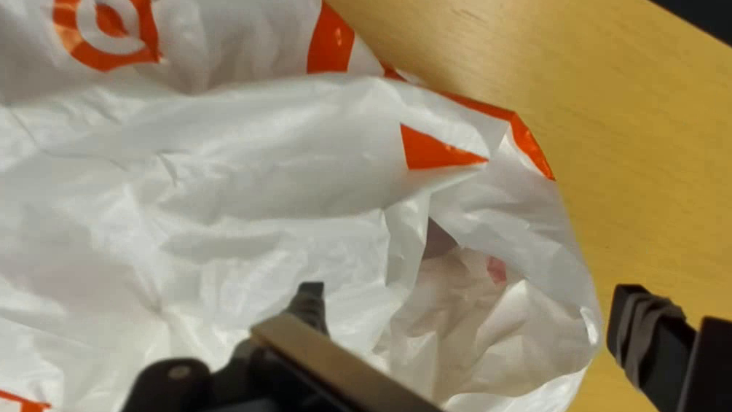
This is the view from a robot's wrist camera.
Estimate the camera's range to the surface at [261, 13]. The distance between the lens and the surface at [261, 13] is 24.9 cm.
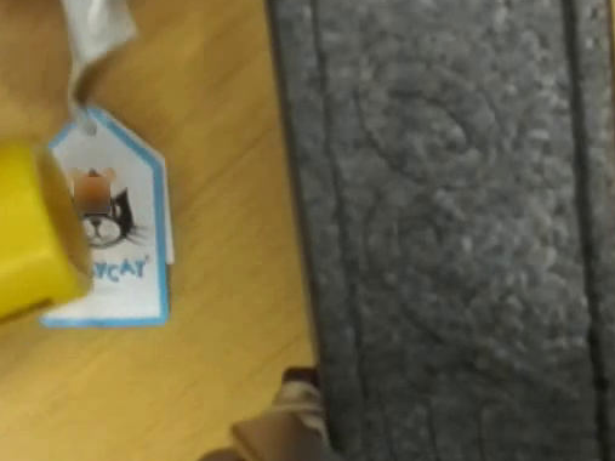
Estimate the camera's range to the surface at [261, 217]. The distance between the lens and the surface at [261, 217] is 21.2 cm.
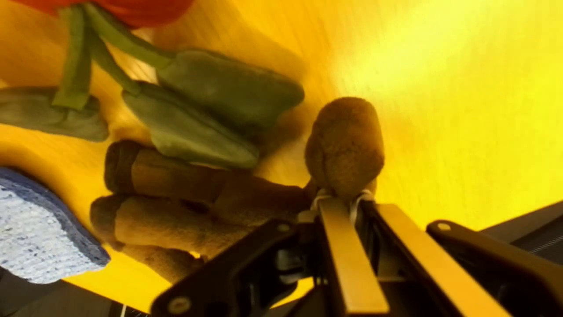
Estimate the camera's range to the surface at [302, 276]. The distance between the lens and the surface at [302, 276] is 12.0 cm.
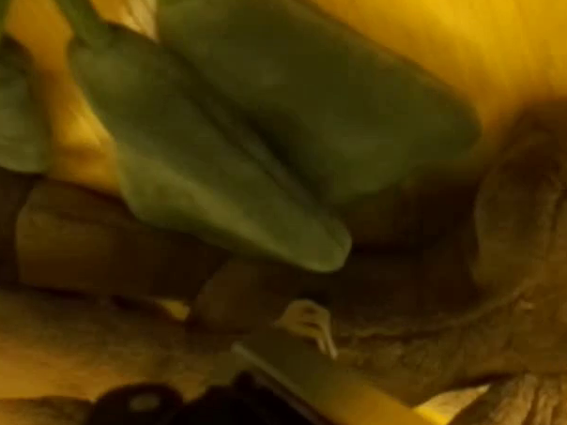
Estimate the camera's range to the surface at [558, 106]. The distance between the lens and the surface at [558, 106] is 15.5 cm.
